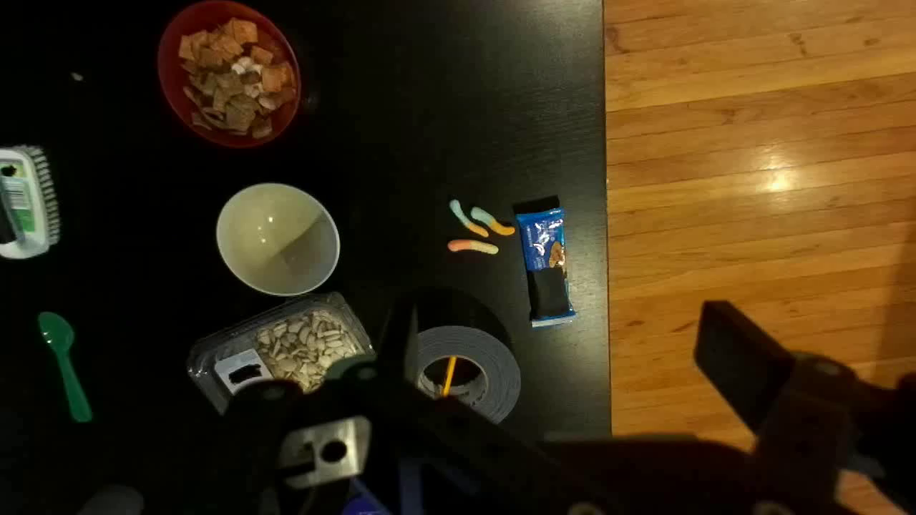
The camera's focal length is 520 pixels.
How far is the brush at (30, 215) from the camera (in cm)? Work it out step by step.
Actual size ~ 11.1 cm
Edges: (30, 146), (30, 257)
Size in pixels = 257 - 146 = 111 px
Distance from the camera = focal length * actual size / size in pixels = 520 * 11.1 / 111 = 52.0 cm
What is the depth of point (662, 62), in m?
1.233
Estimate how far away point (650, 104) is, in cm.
126.8
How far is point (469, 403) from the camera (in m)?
0.610
